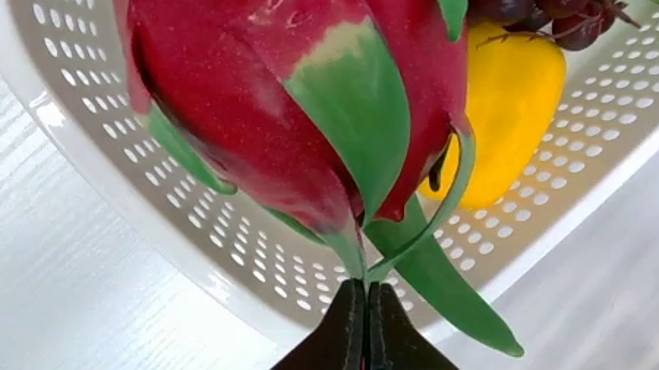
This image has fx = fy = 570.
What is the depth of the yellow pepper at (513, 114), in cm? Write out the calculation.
Actual size ≈ 6.7 cm
Opposite edges: (511, 183), (516, 35)
Size in the image = √((516 − 511)² + (183 − 35)²) = 148 px
Distance = focal length × actual size / size in the image = 570 × 6.7 / 148 = 25.8 cm
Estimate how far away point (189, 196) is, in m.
0.236
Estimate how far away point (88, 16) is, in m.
0.245
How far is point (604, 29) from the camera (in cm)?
24.8
